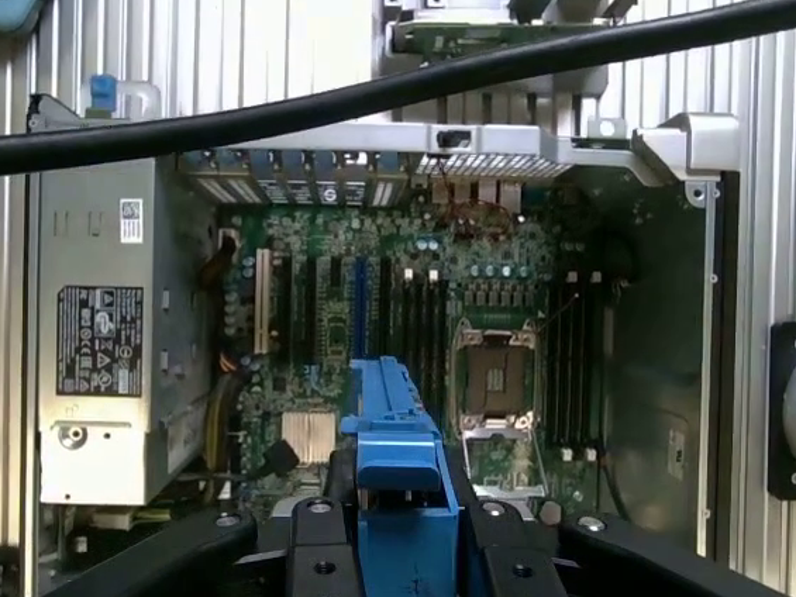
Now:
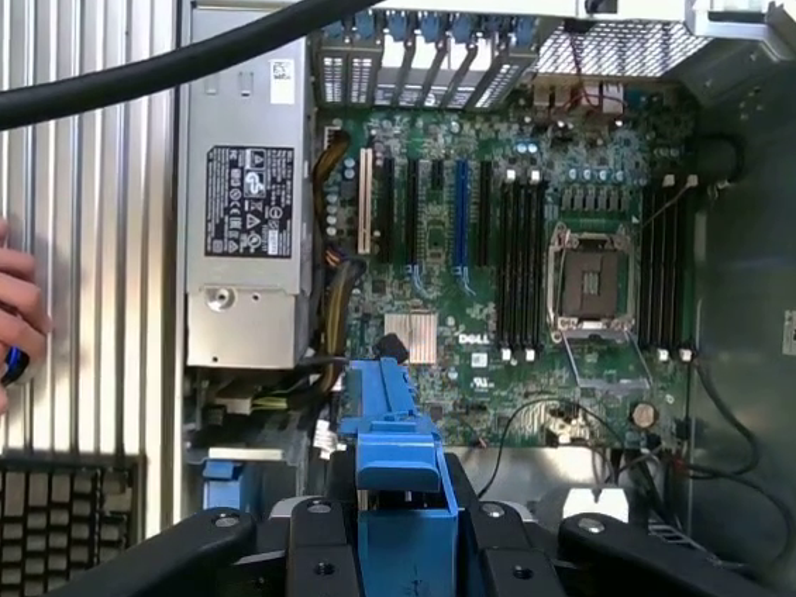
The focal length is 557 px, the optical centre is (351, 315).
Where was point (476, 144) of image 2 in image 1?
[378, 240]
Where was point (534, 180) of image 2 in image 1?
[433, 279]
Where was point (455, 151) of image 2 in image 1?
[356, 247]
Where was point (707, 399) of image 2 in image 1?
[611, 499]
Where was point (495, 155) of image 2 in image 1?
[396, 251]
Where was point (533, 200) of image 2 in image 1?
[435, 296]
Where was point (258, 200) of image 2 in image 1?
[108, 339]
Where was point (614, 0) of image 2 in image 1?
[467, 134]
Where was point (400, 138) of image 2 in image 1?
[300, 235]
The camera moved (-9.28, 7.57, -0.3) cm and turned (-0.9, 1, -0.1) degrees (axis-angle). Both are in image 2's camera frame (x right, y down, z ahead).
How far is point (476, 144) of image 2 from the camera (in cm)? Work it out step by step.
Match in image 1: (378, 240)
Lens distortion: small
With the camera's turn undone = (378, 240) rotated by (0.9, -1, 0.1) degrees = (368, 231)
Shift in x = 368 - 476 = -108 px
Pixels from centre = 368 - 351 = 17 px
Depth = (focal length * move right - pixels from centre * move ahead) / shift = (557 * (-9.28) - 17 * (-0.3)) / (-108) = (-5168.96 - (-5.1)) / (-108) = -5163.86 / (-108) = 47.8 cm
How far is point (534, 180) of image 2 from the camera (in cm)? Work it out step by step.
Match in image 1: (433, 279)
Lens distortion: small
With the camera's turn undone = (433, 279) rotated by (0.9, -1, 0.1) degrees = (423, 270)
Shift in x = 423 - 534 = -111 px
Pixels from centre = 423 - 351 = 72 px
Depth = (focal length * move right - pixels from centre * move ahead) / shift = (557 * (-9.28) - 72 * (-0.3)) / (-111) = (-5168.96 - (-21.6)) / (-111) = -5147.36 / (-111) = 46.4 cm
